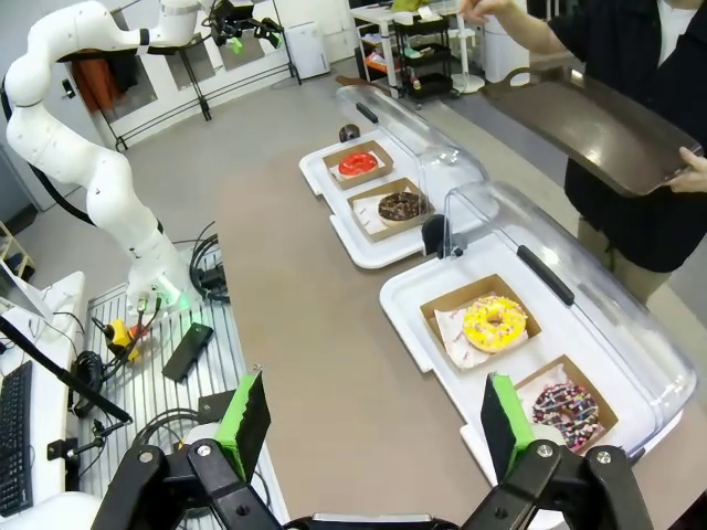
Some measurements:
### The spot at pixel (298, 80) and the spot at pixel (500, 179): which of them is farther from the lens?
spot at pixel (298, 80)

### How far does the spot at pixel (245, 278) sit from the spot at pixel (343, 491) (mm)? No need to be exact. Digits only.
456

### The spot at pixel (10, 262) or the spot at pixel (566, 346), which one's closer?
spot at pixel (566, 346)

